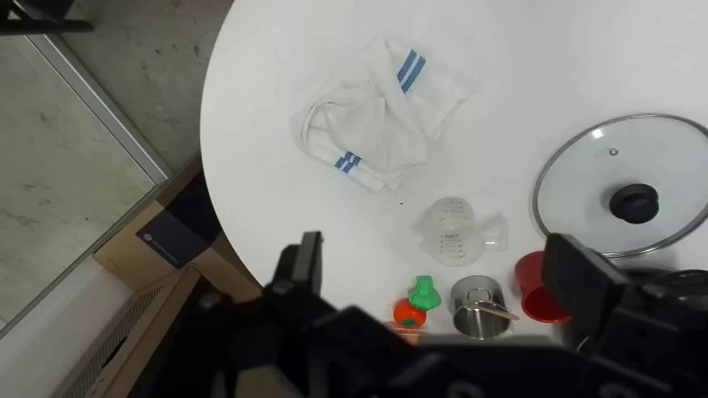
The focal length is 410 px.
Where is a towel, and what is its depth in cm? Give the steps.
Pixel: (367, 129)
Opposite edges: (334, 166), (431, 62)
Span in pixels = sqrt((431 - 334)^2 + (166 - 62)^2) = 142 px
Physical span: about 21.2 cm
Depth = focal length * physical span / span in pixels = 410 * 21.2 / 142 = 61.2 cm
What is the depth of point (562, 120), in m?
0.555
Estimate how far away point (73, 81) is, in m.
1.667
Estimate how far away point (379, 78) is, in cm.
54.8
